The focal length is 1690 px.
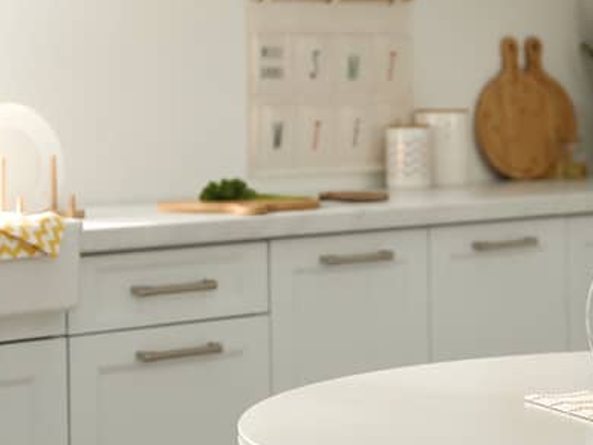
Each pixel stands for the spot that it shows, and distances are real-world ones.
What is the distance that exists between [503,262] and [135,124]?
88cm

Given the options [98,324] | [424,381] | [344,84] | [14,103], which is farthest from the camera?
[344,84]

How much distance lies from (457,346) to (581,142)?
4.63 ft

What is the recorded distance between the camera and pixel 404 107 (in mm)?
4405

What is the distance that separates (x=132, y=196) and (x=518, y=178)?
126 centimetres

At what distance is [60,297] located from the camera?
9.61 feet

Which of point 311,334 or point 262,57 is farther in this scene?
point 262,57

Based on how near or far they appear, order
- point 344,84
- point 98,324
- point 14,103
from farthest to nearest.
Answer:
point 344,84 → point 14,103 → point 98,324

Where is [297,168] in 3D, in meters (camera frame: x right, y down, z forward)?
(0.00, -0.13, 4.17)

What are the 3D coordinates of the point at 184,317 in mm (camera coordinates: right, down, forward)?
(-209, 177, 3178)

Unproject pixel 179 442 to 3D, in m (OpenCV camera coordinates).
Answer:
(-0.22, 0.41, 3.17)

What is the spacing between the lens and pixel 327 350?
3.40 meters

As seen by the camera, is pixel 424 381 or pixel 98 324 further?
pixel 98 324

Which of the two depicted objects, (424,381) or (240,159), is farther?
(240,159)

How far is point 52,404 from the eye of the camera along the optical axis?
2.97m

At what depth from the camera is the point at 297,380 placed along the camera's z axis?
3.35 metres

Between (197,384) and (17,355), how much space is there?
1.33ft

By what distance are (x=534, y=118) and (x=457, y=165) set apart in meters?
0.38

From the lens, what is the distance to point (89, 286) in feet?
9.93

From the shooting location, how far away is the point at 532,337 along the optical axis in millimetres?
3827

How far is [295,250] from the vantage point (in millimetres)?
3352

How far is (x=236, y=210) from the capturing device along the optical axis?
334 centimetres

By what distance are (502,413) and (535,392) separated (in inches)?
5.0
